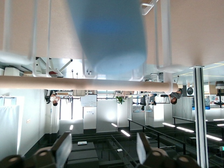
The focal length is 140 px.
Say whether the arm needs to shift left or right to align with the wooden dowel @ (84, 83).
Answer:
Left.
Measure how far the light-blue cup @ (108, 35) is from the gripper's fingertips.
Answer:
About 4.6 inches.
